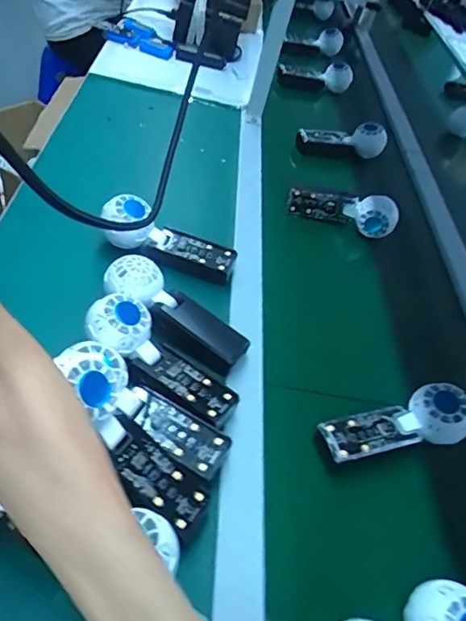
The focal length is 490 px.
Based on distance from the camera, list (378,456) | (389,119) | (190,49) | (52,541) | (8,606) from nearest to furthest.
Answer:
1. (52,541)
2. (8,606)
3. (378,456)
4. (190,49)
5. (389,119)

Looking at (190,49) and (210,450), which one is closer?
(210,450)

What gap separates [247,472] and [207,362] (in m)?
0.125

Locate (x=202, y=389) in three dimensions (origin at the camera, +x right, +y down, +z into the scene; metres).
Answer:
(-0.029, 0.076, 0.477)

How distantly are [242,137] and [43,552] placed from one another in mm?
831

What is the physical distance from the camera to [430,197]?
0.963 m

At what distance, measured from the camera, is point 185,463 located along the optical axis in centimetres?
41.8

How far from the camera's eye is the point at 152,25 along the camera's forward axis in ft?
3.988

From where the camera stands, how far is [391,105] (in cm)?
130.0

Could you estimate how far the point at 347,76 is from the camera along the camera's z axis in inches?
48.40

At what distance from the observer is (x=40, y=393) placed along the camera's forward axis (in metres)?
0.283

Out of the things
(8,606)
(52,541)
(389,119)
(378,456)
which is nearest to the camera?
(52,541)

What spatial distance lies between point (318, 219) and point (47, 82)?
1529mm

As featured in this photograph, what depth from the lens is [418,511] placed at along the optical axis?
45.6cm

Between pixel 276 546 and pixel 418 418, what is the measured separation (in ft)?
0.628

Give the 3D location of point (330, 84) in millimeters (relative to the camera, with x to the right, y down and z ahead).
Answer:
(243, -565, 1235)

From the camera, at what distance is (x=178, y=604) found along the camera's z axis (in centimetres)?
26.6

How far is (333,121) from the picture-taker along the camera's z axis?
1.067 metres

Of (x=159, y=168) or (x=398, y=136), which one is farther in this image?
(x=398, y=136)

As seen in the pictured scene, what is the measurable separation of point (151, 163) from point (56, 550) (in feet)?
2.308

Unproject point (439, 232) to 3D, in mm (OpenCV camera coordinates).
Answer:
(378, -142, 903)

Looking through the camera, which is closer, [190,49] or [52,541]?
[52,541]

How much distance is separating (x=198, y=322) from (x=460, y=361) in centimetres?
37.7
